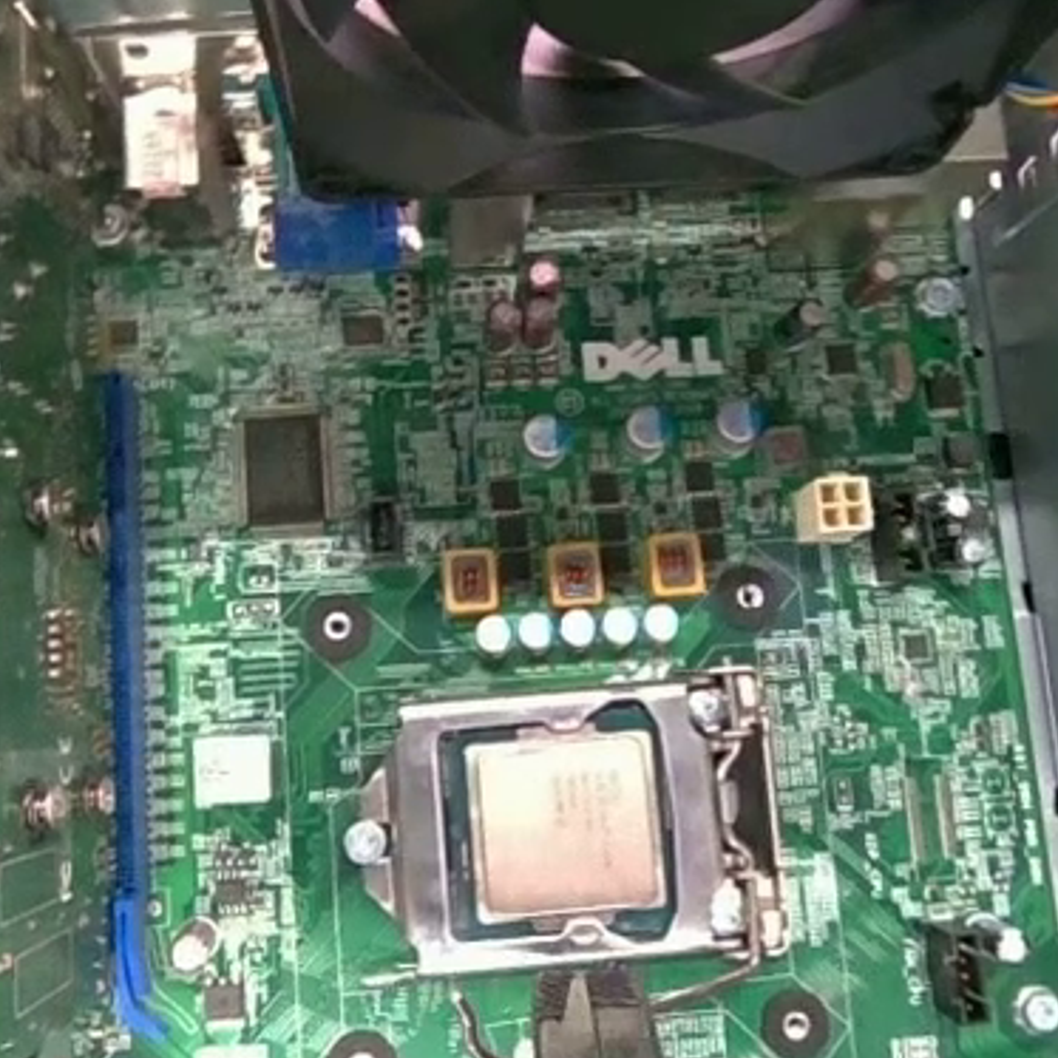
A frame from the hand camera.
- Would taping a card over the right half of the image leave the green motherboard at [307, 702] mostly uncovered?
- yes
- Which side of the green motherboard at [307, 702] would you tap to send it away from the middle of the picture, left or right?
- right
